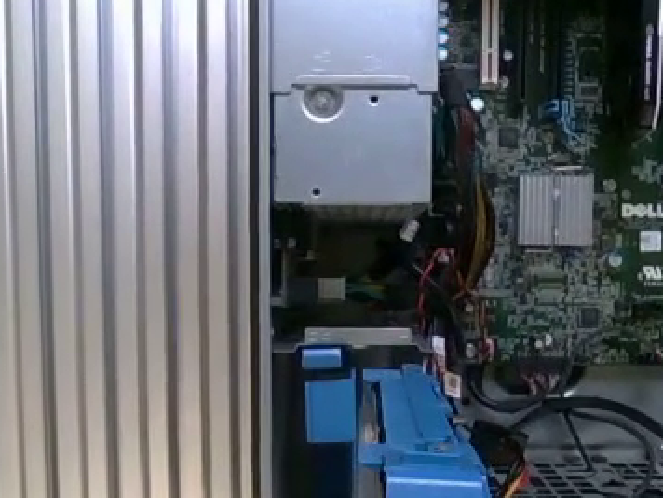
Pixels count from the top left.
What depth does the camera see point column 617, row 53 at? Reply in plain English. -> The range from the camera to point column 617, row 53 is 0.439 m.
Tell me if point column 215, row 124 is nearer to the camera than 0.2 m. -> nope
